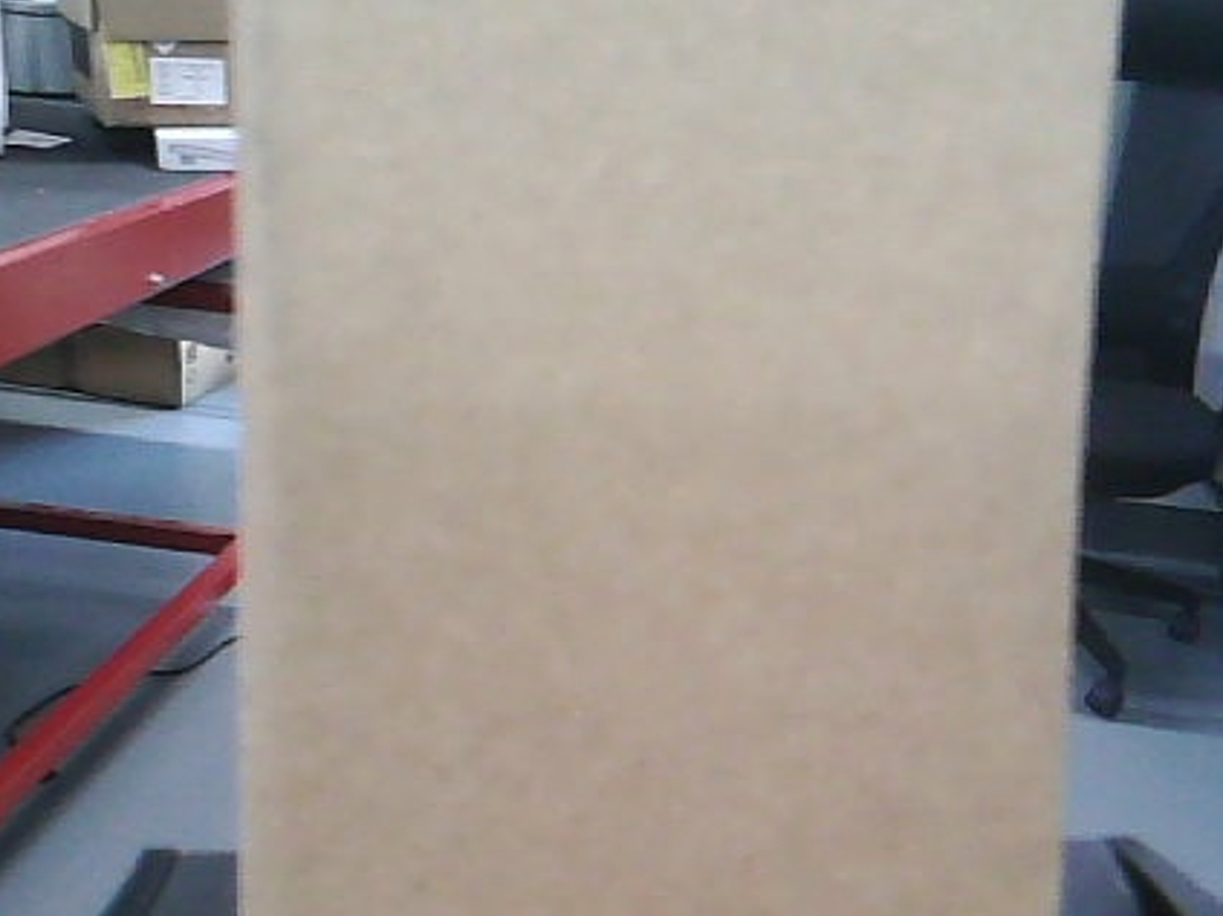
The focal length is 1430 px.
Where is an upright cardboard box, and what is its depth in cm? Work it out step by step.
Location: (666, 596)
Edges: (244, 595), (1071, 595)
Size in the image = 1071 - 244 = 827 px
Actual size ~ 4.6 cm
Distance from the camera = focal length * actual size / size in the image = 1430 * 4.6 / 827 = 8.0 cm
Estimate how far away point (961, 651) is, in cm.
7.9
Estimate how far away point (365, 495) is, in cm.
7.8
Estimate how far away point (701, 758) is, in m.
0.080
